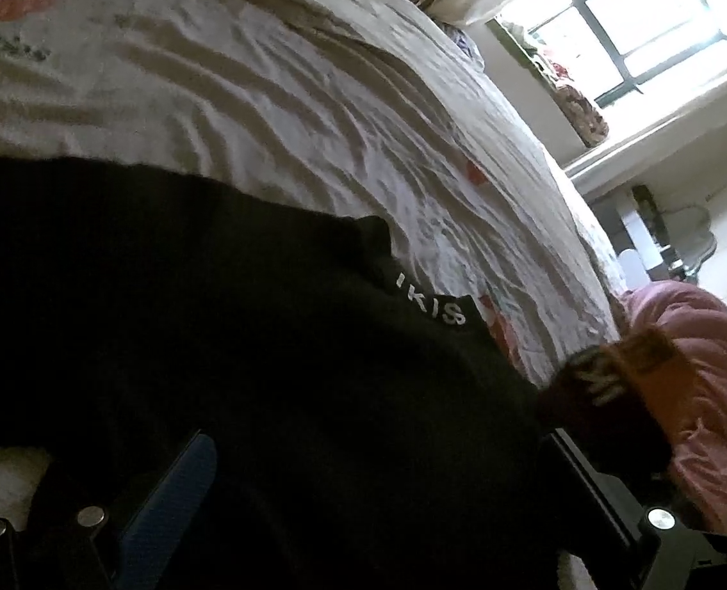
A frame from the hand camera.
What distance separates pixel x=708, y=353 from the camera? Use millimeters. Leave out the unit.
607
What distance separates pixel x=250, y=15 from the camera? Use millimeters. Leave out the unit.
343
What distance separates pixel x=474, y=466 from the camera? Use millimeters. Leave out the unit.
250
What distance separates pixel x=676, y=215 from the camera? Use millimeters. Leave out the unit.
2496
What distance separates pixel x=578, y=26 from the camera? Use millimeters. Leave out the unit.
2353
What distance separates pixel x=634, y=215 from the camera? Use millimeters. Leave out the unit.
2402
